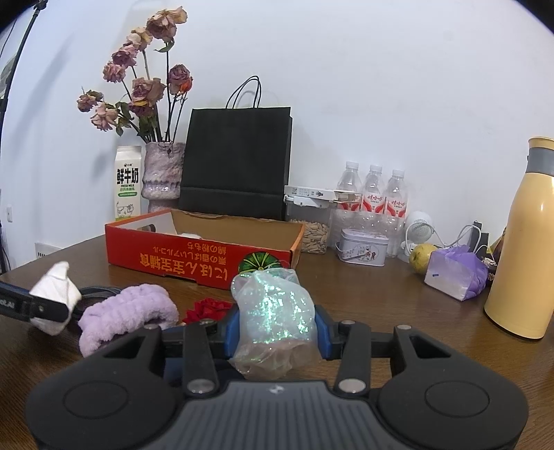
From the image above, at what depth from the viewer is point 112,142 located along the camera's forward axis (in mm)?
687

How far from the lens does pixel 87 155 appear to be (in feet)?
2.324

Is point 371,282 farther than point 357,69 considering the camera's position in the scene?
No

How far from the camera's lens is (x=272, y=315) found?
0.122 m

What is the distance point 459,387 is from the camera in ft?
0.151

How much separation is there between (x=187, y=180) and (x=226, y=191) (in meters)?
0.107

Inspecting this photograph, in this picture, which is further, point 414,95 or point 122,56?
point 414,95

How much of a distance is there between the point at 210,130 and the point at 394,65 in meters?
0.531

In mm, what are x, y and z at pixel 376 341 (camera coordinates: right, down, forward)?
(39, 36, 92)

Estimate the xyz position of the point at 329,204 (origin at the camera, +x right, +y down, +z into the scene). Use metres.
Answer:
(0.110, -0.097, 0.539)

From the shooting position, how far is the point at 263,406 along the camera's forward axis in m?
0.049

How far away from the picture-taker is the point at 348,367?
0.065 meters

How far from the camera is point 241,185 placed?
558 millimetres

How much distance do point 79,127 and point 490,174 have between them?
142.9 cm

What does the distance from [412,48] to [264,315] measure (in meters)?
0.816

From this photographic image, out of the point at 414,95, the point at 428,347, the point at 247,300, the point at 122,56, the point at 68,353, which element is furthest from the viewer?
the point at 414,95

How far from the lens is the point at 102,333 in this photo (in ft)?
0.547
